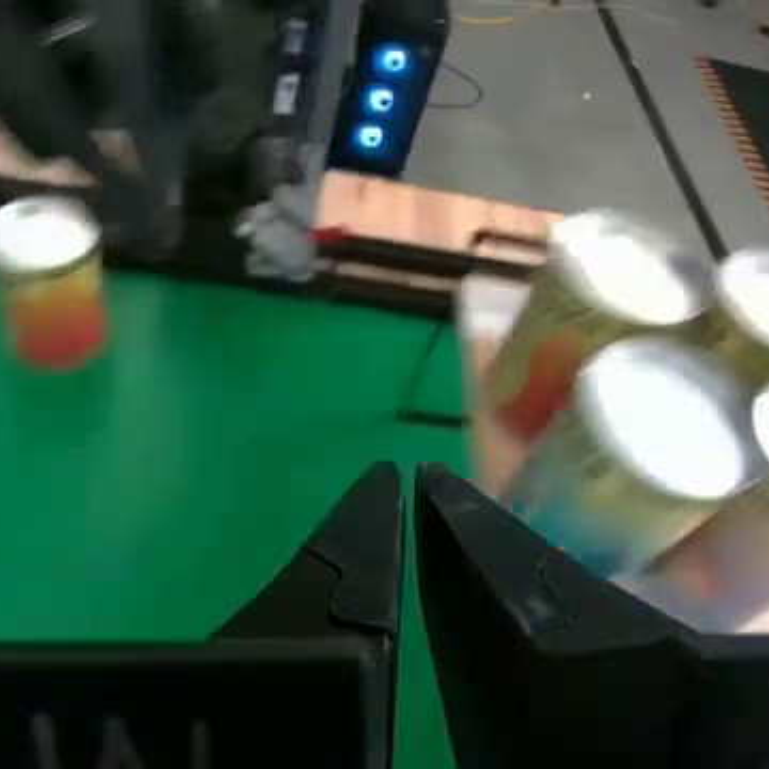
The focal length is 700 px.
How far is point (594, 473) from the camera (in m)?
0.235
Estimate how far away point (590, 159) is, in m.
2.461
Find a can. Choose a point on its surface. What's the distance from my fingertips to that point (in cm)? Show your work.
Where the fingertips would meet: at (415, 506), depth ≈ 10.9 cm
Can: at (622, 285), depth ≈ 27.3 cm
Forward = object depth - fingertip depth = 27.3 - 10.9 = 16.4 cm
Right of the fingertips ≈ 9.7 cm
Down from the fingertips ≈ -5.9 cm
Total distance = sqrt(forward^2 + right^2 + down^2) = sqrt(16.4^2 + 9.7^2 + (-5.9)^2) = 19.9 cm
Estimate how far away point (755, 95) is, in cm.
307.6
